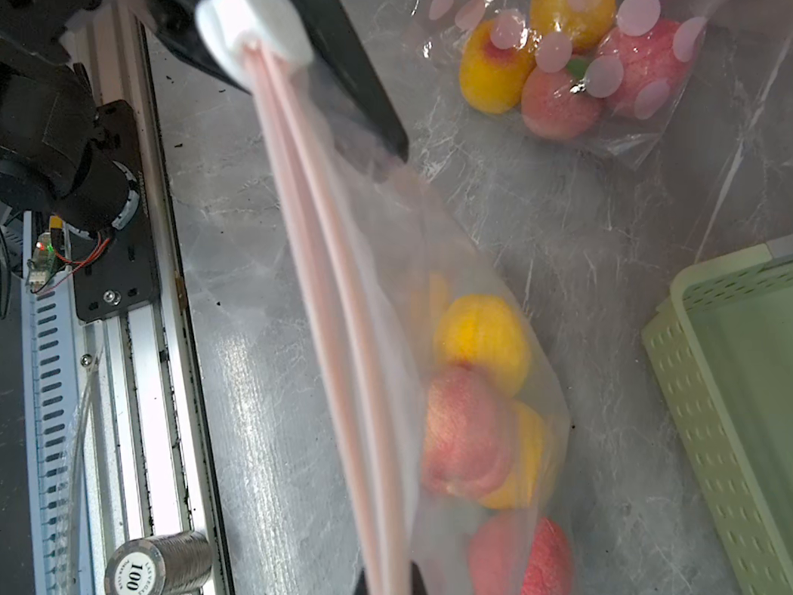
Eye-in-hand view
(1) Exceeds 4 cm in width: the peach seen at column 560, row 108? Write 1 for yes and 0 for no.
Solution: 1
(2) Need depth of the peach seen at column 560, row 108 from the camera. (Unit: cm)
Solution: 38.2
